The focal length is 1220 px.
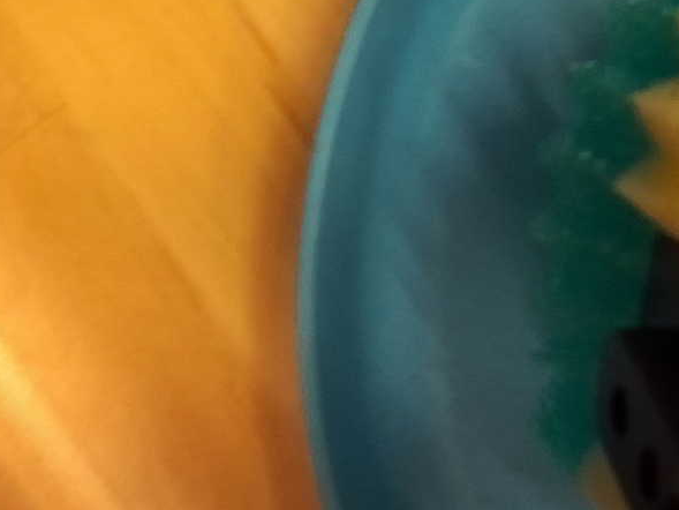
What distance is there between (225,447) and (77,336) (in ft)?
0.110

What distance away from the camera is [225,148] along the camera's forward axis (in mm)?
215

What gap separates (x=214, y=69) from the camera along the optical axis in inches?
8.44

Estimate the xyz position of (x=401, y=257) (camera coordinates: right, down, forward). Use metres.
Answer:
(0.010, 0.001, 0.210)

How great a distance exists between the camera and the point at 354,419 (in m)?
0.203

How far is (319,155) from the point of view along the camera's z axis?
7.48 inches

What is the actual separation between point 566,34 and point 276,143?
52 mm

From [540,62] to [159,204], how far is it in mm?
69

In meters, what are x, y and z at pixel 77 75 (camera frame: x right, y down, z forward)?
(-0.046, -0.031, 0.215)

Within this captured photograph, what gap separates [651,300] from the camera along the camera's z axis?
0.156 meters

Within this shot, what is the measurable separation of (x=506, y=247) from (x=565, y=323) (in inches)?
1.84

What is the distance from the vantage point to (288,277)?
0.216m

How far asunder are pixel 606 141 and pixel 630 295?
0.066 ft

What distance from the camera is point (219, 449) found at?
0.219m

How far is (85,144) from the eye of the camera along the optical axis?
21.6 centimetres

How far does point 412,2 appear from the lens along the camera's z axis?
19.8cm

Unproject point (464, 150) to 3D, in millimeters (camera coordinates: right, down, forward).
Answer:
(21, -17, 210)

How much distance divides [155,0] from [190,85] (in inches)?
0.62
